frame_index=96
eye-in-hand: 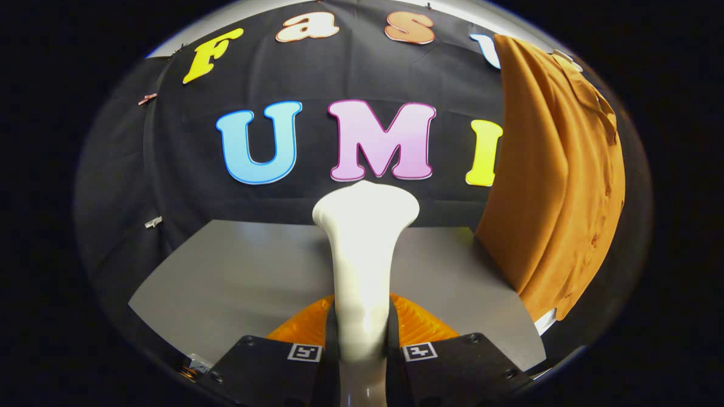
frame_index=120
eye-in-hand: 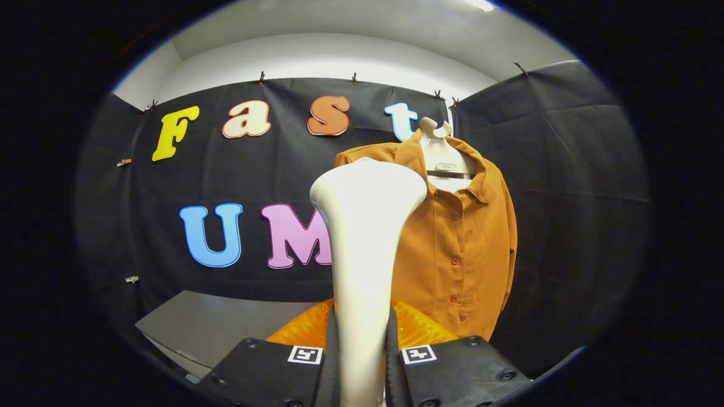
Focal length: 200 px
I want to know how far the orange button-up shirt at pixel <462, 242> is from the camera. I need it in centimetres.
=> 35.0 centimeters.
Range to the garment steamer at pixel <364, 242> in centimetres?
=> 11.3 centimeters.
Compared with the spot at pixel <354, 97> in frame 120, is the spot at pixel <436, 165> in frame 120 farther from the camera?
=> No.
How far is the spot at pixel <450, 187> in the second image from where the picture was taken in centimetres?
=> 36.9 centimeters.
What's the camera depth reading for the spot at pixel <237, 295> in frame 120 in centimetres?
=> 68.0 centimeters.
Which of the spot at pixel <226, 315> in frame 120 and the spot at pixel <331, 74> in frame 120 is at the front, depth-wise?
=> The spot at pixel <226, 315> in frame 120.
